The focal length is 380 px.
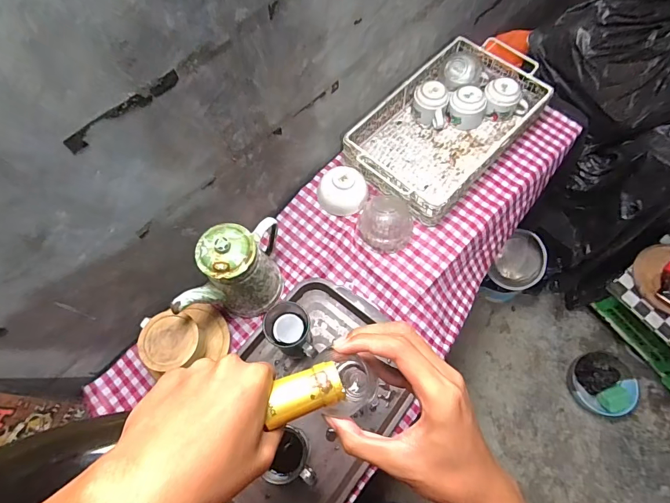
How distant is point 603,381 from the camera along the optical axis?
4.168ft

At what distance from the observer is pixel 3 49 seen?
1.078 ft

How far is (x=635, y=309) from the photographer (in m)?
1.104

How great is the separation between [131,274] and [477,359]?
124.8 cm

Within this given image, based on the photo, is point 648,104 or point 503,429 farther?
point 503,429

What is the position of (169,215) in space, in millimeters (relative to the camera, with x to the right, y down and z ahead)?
(-269, -58, 622)

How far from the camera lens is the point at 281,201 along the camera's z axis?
33.64 inches

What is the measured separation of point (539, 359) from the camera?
4.752 ft

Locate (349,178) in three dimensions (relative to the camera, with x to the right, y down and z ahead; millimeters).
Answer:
(31, -152, 802)

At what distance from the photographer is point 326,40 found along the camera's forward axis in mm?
623

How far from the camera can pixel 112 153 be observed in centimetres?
47.5

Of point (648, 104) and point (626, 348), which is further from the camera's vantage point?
point (626, 348)

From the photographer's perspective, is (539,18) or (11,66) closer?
(11,66)

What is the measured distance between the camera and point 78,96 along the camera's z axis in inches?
15.77

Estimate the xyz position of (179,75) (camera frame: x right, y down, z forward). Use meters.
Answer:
(-0.191, -0.216, 0.470)

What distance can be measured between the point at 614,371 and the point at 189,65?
149.9cm

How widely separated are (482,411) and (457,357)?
20.2 cm

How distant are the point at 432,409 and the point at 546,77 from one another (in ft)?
3.168

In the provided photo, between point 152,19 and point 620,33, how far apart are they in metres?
0.942

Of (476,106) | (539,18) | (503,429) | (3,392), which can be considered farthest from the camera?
(503,429)

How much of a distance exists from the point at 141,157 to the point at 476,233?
2.063 ft

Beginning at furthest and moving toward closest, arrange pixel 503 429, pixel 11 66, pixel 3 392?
pixel 503 429, pixel 3 392, pixel 11 66

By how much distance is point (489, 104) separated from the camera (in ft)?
2.875
